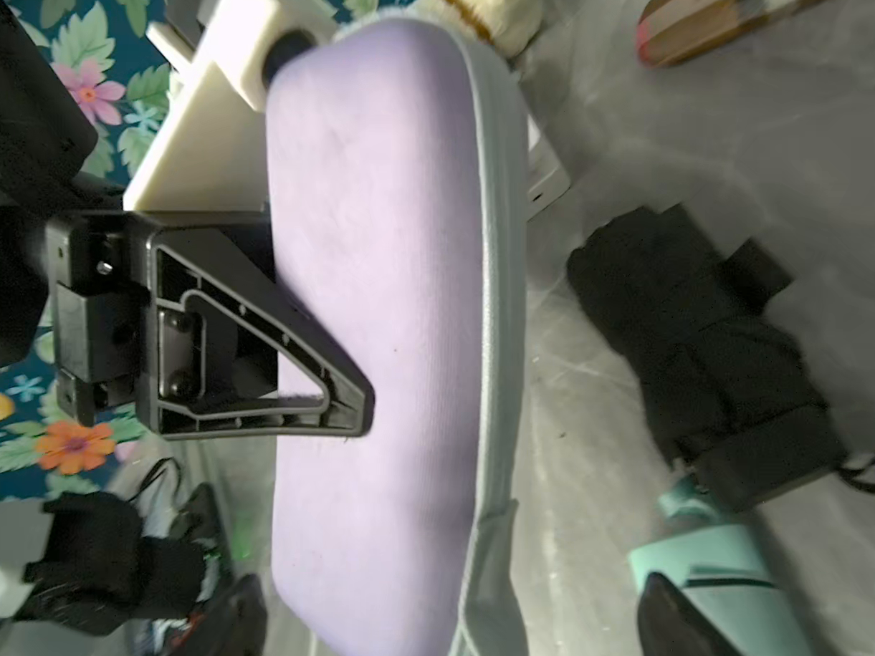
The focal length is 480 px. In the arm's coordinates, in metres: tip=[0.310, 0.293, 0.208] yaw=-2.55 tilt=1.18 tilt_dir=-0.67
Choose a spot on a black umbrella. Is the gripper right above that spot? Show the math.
Black umbrella: pixel (702, 361)
Where the gripper would land: (694, 653)
Gap right in the picture ≈ 0.046 m
Gap up in the picture ≈ 0.106 m
Picture right, in the arm's axes = (cos(yaw), sin(yaw)) = (cos(-2.55), sin(-2.55)) = (-0.830, -0.558)
Picture up, in the arm's axes = (-sin(yaw), cos(yaw)) = (0.558, -0.830)
Move = gap right × picture right + gap up × picture up = 0.046 × (-0.830, -0.558) + 0.106 × (0.558, -0.830) = (0.021, -0.114) m
Target = tip + move = (0.310, 0.293) + (0.021, -0.114) = (0.331, 0.179) m
Distance to move = √(0.021² + (-0.114)²) = 0.116 m
Lined up (within 0.02 m)? 0.116 ≥ 0.02, so no
